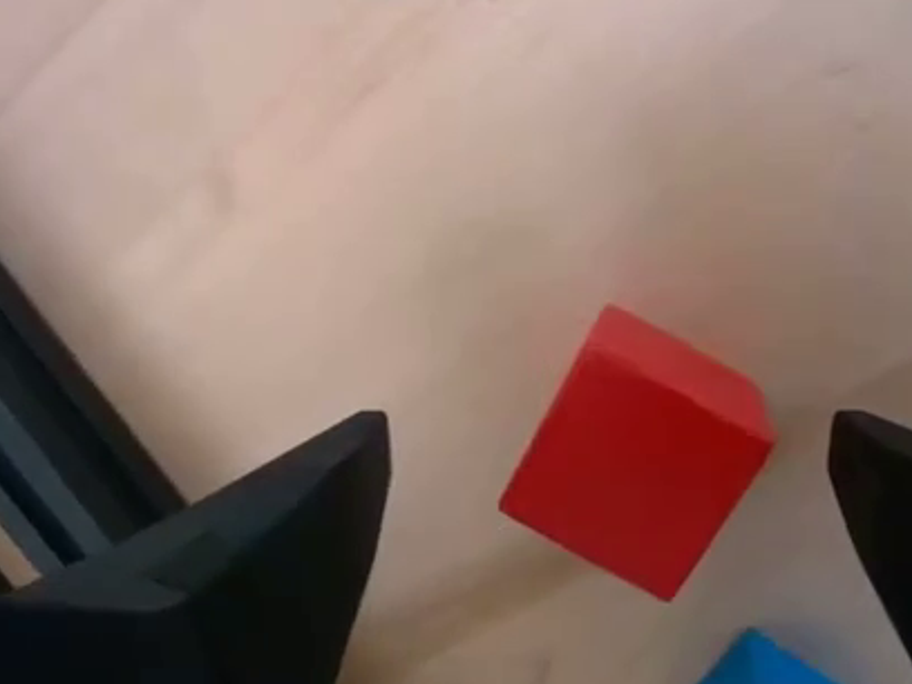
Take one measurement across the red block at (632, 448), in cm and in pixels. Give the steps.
Actual size ≈ 2.8 cm
Edge pixels: (553, 406), (734, 504)
Size in pixels = sqrt((734 - 553)^2 + (504 - 406)^2) = 206 px
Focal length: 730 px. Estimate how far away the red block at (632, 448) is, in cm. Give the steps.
Distance = focal length * actual size / size in pixels = 730 * 2.8 / 206 = 9.9 cm
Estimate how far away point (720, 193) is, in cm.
11.9
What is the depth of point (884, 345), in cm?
12.0
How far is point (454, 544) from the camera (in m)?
0.14
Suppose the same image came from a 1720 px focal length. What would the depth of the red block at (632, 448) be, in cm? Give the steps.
Distance = focal length * actual size / size in pixels = 1720 * 2.8 / 206 = 23.4 cm
